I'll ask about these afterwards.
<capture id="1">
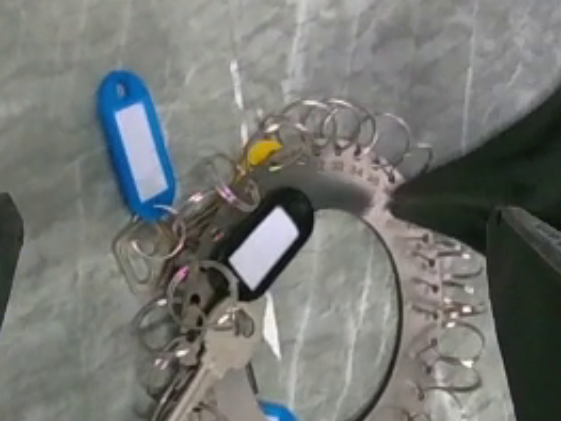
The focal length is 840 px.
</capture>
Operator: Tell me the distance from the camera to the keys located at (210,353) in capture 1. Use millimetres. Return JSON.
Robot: {"estimate_mm": 292}
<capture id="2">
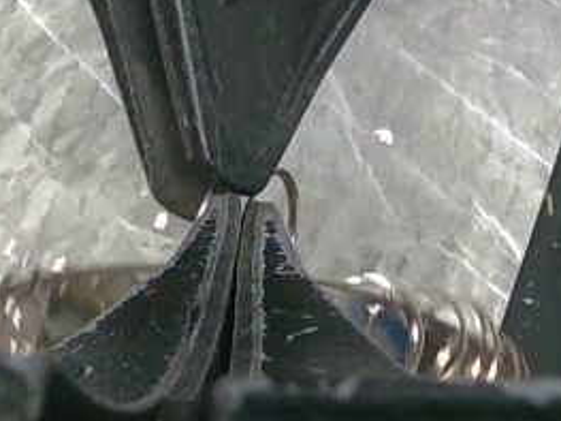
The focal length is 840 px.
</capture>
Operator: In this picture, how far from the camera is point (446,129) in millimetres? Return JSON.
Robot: {"estimate_mm": 375}
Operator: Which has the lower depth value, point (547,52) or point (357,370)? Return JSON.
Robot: {"estimate": "point (357,370)"}
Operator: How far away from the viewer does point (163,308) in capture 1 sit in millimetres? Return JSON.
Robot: {"estimate_mm": 281}
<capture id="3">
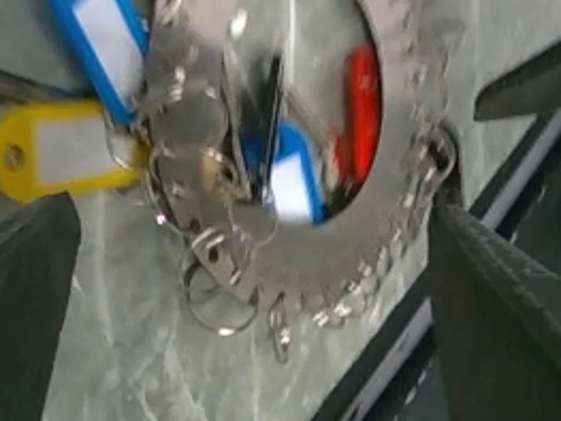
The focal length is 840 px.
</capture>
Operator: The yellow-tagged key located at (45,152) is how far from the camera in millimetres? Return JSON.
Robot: {"estimate_mm": 197}
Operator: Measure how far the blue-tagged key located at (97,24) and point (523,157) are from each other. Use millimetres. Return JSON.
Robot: {"estimate_mm": 275}
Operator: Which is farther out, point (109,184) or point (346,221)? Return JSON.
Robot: {"estimate": "point (346,221)"}
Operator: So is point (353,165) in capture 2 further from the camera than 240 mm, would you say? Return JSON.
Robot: {"estimate": true}
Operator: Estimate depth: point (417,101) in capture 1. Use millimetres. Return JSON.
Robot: {"estimate_mm": 359}
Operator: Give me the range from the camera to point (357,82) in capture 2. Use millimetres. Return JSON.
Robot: {"estimate_mm": 387}
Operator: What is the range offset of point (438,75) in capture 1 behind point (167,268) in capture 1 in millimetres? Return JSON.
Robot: {"estimate_mm": 87}
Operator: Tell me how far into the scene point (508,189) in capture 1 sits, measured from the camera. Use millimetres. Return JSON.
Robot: {"estimate_mm": 270}
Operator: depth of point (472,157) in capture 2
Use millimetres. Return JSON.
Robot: {"estimate_mm": 366}
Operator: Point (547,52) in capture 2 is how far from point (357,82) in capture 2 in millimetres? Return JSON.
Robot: {"estimate_mm": 104}
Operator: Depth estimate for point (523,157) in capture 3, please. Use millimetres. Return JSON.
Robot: {"estimate_mm": 414}
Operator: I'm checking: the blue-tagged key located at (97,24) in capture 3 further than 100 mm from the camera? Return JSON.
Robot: {"estimate": true}
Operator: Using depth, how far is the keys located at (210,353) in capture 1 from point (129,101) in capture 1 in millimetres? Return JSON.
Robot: {"estimate_mm": 91}
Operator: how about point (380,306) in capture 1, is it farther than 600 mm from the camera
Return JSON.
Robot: {"estimate": false}
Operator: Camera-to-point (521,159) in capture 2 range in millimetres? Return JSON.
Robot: {"estimate_mm": 369}
